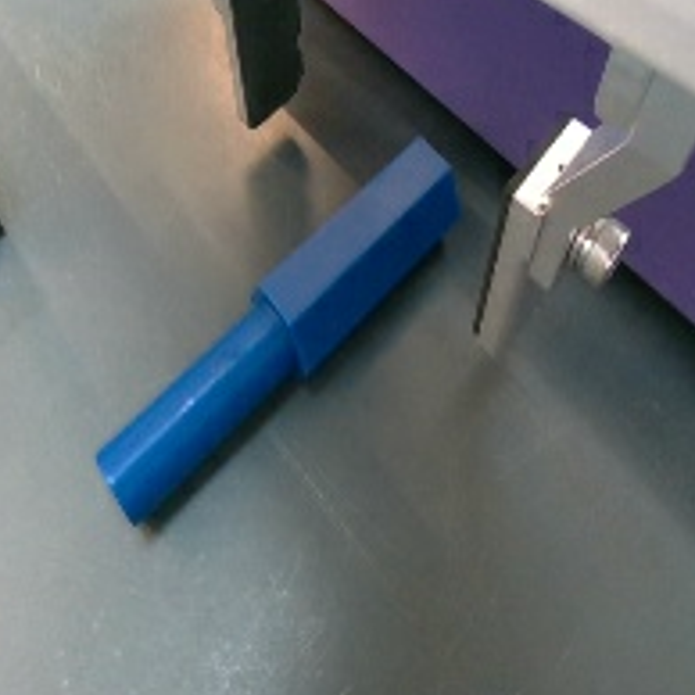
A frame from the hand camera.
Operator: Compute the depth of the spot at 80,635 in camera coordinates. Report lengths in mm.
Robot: about 118 millimetres
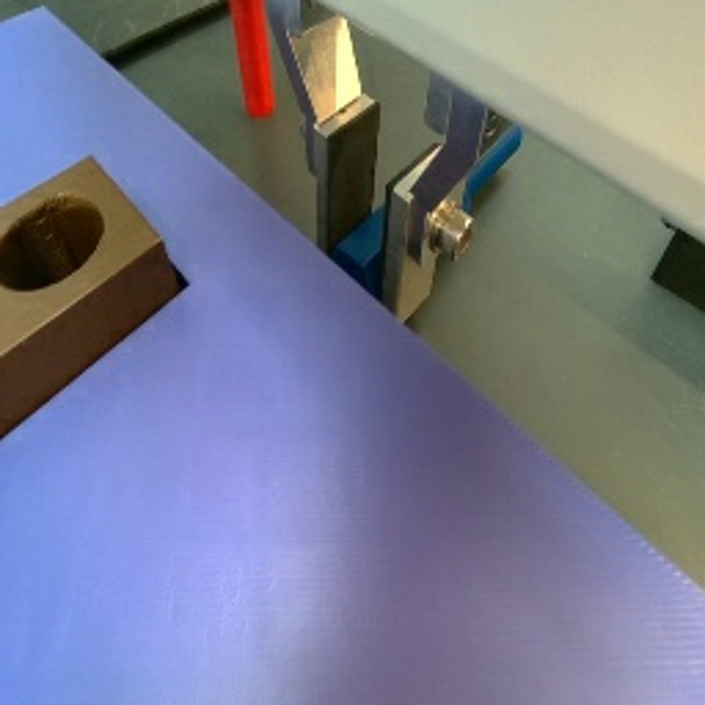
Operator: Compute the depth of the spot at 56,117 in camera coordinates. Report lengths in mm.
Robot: about 118 millimetres
